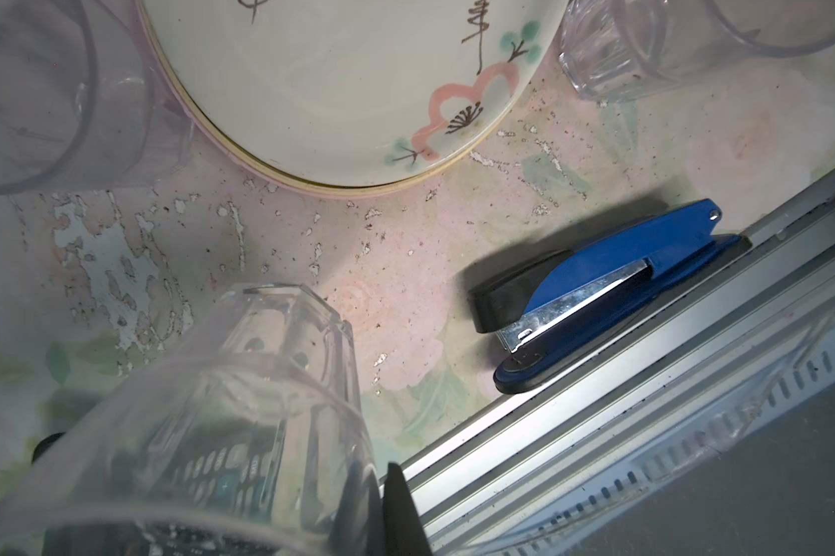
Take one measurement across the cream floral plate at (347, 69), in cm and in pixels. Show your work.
Real size: about 17.4 cm
Edges: (169, 74), (531, 74)
Size in the image = 531 - 169 = 362 px
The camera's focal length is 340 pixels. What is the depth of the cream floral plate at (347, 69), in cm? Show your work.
Depth = focal length * real size / size in the image = 340 * 17.4 / 362 = 16.3 cm
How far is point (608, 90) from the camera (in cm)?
18.6
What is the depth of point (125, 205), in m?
0.206
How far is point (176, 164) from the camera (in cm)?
20.2
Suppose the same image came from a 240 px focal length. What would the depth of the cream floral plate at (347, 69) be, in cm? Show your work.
Depth = focal length * real size / size in the image = 240 * 17.4 / 362 = 11.5 cm
